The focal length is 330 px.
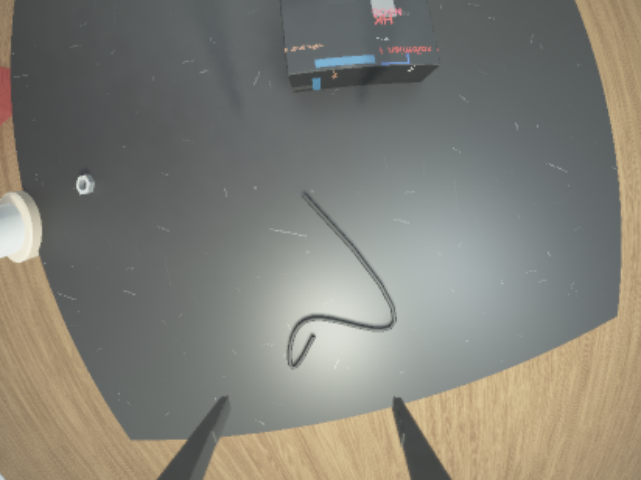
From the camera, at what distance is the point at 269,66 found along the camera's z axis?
0.907ft

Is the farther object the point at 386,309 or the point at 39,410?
the point at 39,410

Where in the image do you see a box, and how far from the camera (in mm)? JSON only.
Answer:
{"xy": [357, 30], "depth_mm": 217}

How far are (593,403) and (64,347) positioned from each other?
10.615 ft

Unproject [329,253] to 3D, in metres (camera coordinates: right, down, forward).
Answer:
(0.008, 0.013, 0.311)

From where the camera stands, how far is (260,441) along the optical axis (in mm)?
1442

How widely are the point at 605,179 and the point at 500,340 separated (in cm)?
24.3

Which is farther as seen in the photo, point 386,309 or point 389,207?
point 386,309

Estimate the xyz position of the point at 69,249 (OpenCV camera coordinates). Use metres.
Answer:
(-0.298, 0.009, 0.312)

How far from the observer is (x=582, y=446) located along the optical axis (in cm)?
153.1

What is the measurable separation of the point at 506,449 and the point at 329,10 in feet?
7.312

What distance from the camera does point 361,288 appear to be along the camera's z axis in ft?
1.042

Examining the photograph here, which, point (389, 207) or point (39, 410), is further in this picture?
point (39, 410)

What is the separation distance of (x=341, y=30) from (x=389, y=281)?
0.760ft

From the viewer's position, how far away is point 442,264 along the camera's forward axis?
31.3 cm

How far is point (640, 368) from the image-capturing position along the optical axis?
55.36 inches

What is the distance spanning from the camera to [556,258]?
31.1cm

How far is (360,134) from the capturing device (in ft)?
0.948

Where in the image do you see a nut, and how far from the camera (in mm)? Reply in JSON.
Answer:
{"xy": [81, 184], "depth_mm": 292}
